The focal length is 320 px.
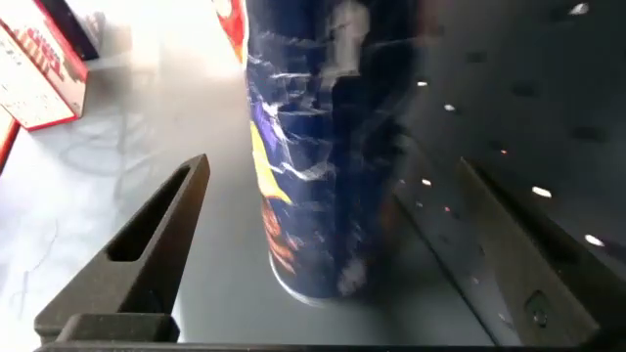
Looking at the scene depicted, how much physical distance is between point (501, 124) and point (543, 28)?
0.115 feet

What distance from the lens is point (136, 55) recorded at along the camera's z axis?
0.393 meters

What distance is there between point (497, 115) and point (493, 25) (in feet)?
0.105

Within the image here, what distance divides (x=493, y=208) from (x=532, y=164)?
0.096ft

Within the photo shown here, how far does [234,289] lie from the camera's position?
0.204m

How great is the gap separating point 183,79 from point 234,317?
0.269 meters

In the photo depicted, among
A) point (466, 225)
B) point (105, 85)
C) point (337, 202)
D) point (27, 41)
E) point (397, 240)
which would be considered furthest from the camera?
point (105, 85)

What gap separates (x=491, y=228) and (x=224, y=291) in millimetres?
164

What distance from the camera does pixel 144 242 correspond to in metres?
0.087

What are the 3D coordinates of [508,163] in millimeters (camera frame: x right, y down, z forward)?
(75, -4, 121)

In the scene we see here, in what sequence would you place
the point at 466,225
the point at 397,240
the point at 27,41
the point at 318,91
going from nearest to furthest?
the point at 318,91 → the point at 466,225 → the point at 397,240 → the point at 27,41

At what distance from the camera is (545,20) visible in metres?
0.093

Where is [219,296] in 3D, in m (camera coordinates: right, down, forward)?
(-0.058, 0.077, 0.201)

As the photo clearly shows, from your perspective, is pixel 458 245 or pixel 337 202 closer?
pixel 337 202

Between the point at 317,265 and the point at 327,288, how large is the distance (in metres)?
0.024

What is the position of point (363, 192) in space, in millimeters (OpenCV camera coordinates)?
(19, 6, 115)

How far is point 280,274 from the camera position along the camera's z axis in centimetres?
18.5

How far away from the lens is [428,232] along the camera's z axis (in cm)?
19.6

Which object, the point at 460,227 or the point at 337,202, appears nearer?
the point at 337,202

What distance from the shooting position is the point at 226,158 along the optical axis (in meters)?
0.277

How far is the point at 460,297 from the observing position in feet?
0.607

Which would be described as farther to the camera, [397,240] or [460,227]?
[397,240]

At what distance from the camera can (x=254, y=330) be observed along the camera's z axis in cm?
18.7
